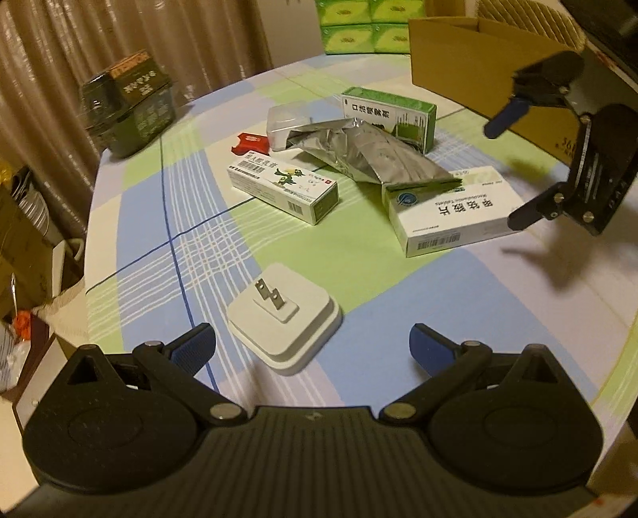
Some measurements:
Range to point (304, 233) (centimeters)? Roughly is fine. 26 cm
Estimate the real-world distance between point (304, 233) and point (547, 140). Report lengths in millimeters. 325 mm
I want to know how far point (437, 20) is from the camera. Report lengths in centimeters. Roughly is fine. 35 cm
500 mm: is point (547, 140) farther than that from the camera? No
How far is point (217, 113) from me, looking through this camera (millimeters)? 476 mm
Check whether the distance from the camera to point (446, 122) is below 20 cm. No
